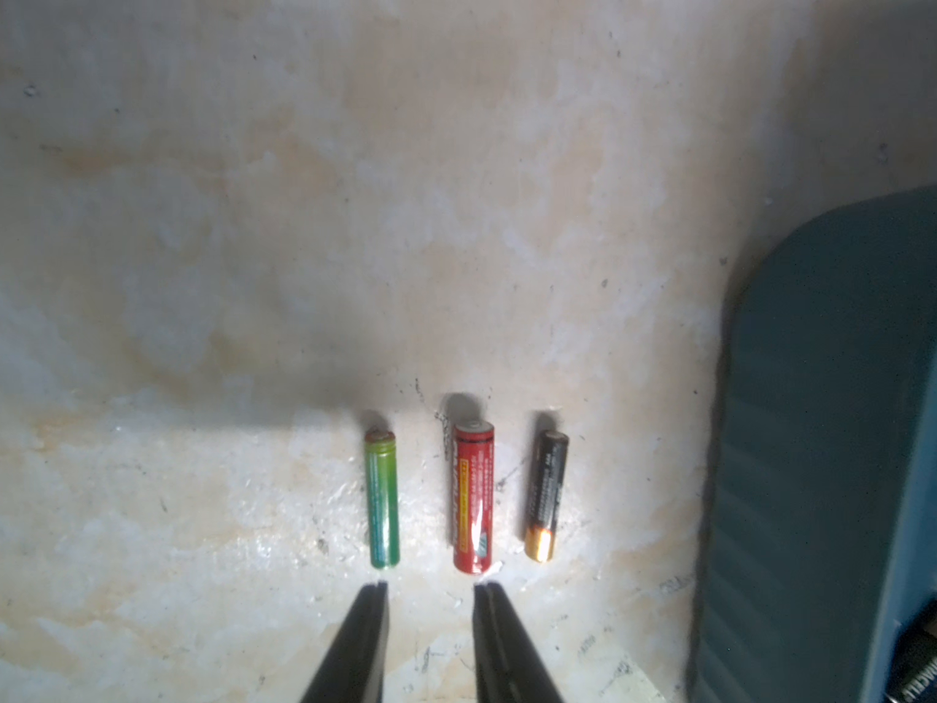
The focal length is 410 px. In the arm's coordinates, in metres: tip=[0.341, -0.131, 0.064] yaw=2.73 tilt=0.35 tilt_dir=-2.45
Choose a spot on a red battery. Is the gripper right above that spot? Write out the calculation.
Red battery: pixel (470, 433)
Going straight down, the gripper lands at: (418, 500)
Error right in the picture ≈ 0.015 m
Error up in the picture ≈ 0.026 m
Picture right, in the arm's axes = (cos(yaw), sin(yaw)) = (cos(2.73), sin(2.73)) = (-0.916, 0.400)
Picture up, in the arm's axes = (-sin(yaw), cos(yaw)) = (-0.400, -0.916)
Move = error right × picture right + error up × picture up = 0.015 × (-0.916, 0.400) + 0.026 × (-0.400, -0.916) = (-0.024, -0.018) m
New position = tip + move = (0.341, -0.131) + (-0.024, -0.018) = (0.317, -0.149) m
Length of the move = √((-0.024)² + (-0.018)²) = 0.030 m
Lined up (within 0.02 m)? 0.030 ≥ 0.02, so no
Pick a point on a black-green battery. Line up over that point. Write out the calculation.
Black-green battery: pixel (380, 438)
Going straight down, the gripper lands at: (418, 500)
Error right in the picture ≈ -0.013 m
Error up in the picture ≈ 0.025 m
Picture right, in the arm's axes = (cos(yaw), sin(yaw)) = (cos(2.73), sin(2.73)) = (-0.916, 0.400)
Picture up, in the arm's axes = (-sin(yaw), cos(yaw)) = (-0.400, -0.916)
Move = error right × picture right + error up × picture up = -0.013 × (-0.916, 0.400) + 0.025 × (-0.400, -0.916) = (0.002, -0.028) m
New position = tip + move = (0.341, -0.131) + (0.002, -0.028) = (0.343, -0.159) m
Length of the move = √(0.002² + (-0.028)²) = 0.028 m
Already lined up (within 0.02 m)? 0.028 ≥ 0.02, so no
